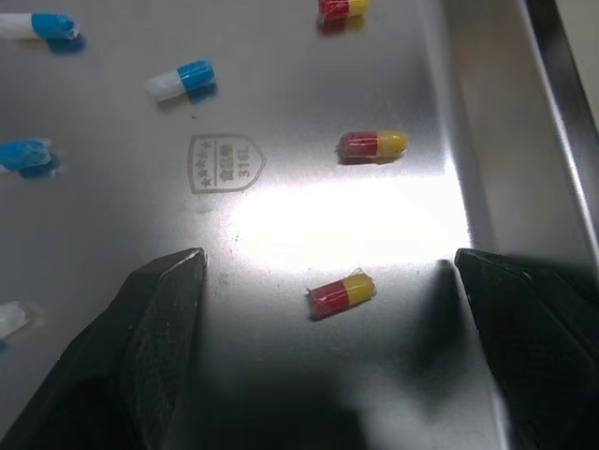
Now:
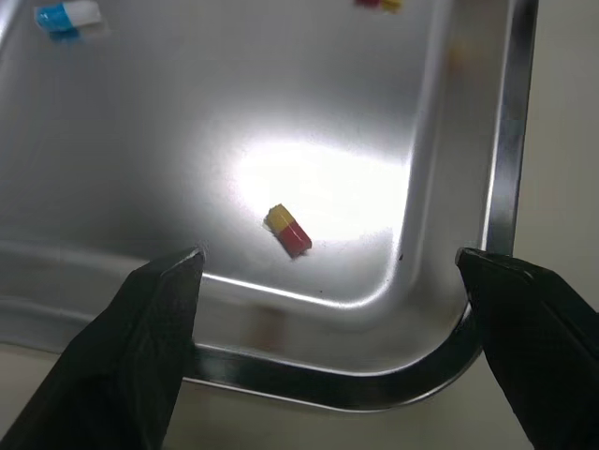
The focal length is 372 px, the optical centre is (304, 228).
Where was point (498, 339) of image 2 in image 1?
on the gripper
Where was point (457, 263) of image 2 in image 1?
on the gripper
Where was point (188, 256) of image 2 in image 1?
on the gripper
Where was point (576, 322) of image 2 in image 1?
on the gripper
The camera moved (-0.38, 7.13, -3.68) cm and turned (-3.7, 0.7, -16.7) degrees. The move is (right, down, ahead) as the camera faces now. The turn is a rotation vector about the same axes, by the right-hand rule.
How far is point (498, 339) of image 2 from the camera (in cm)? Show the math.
In image 1: it moves with the camera, so can't triangulate
Depth by eye ≈ 8.2 cm
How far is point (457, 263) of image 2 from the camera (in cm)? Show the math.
In image 1: it moves with the camera, so can't triangulate
Depth by eye ≈ 10.3 cm
